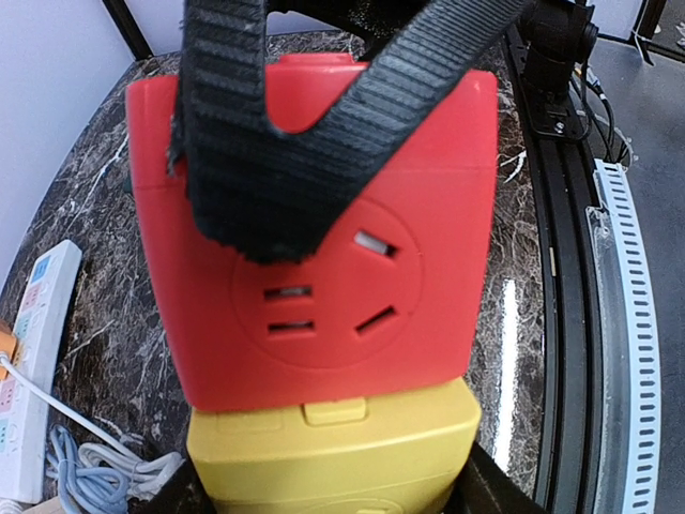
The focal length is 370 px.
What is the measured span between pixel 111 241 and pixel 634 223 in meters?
0.601

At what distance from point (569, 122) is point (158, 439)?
561 mm

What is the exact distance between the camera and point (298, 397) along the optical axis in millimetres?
63

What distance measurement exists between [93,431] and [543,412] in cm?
38.4

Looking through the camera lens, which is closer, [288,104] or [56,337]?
[288,104]

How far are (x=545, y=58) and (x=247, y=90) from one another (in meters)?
0.450

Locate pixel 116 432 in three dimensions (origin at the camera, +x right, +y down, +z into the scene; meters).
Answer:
(-0.214, 0.171, 0.290)

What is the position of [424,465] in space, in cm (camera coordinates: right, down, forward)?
(1.8, 4.1, 6.4)

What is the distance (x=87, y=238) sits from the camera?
0.409m

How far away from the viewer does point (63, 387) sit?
31.9cm

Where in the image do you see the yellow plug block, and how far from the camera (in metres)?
(337, 451), 0.059 metres

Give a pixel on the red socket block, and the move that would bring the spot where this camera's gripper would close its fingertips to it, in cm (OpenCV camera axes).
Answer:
[428, 215], offset (1.2, -6.0, -3.8)

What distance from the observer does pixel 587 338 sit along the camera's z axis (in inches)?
10.35

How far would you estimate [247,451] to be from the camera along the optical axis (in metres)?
0.058

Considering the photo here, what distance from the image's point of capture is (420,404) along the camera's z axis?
0.218 feet

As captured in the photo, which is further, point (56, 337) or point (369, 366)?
point (56, 337)

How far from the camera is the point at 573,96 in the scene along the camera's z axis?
38.4cm

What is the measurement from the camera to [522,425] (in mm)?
244

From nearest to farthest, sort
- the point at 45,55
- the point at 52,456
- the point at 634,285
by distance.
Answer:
the point at 52,456 < the point at 634,285 < the point at 45,55
